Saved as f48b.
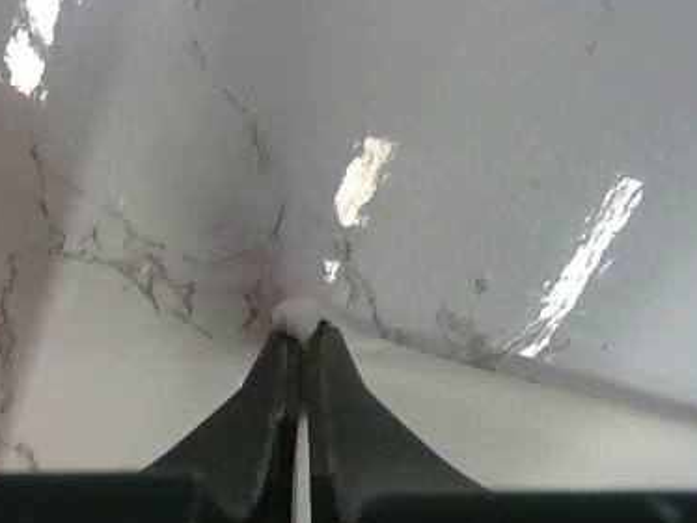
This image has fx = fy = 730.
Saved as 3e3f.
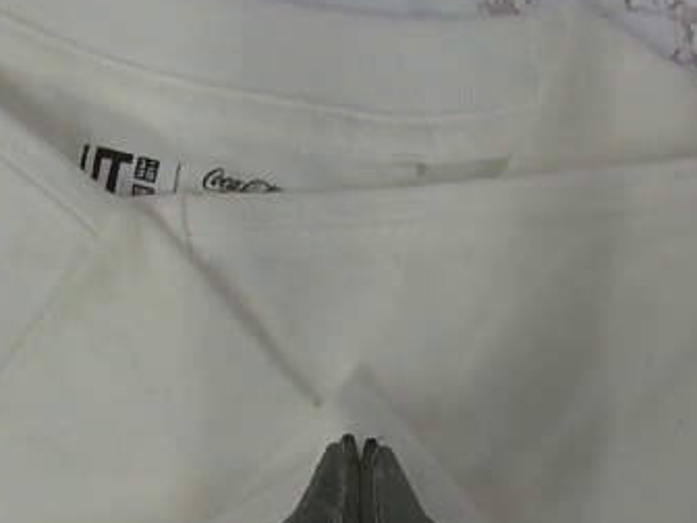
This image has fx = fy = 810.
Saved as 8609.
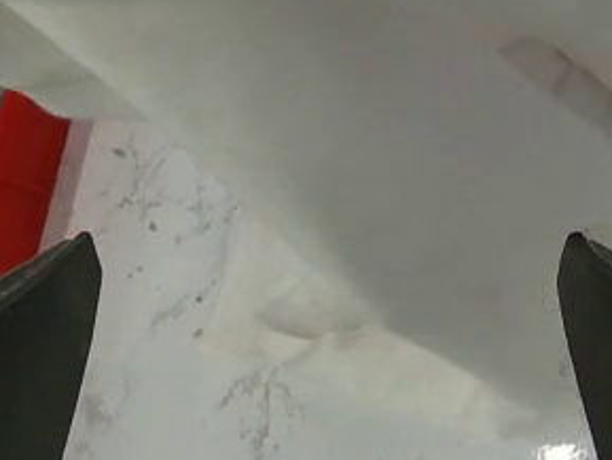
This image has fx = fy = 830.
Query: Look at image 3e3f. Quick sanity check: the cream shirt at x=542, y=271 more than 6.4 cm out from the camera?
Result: yep
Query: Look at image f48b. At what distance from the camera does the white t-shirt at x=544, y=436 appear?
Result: 18.0 cm, roughly.
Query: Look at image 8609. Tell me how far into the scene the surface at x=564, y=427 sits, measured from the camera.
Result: The camera is 42.8 cm from the surface at x=564, y=427.
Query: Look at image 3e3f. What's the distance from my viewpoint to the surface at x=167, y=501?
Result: The surface at x=167, y=501 sits about 16.6 cm away.
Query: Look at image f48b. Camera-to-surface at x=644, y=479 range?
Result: 19.4 cm from the camera.
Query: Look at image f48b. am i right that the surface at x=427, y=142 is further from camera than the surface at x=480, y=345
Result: nope
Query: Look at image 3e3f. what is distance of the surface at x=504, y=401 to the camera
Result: 15.6 cm.
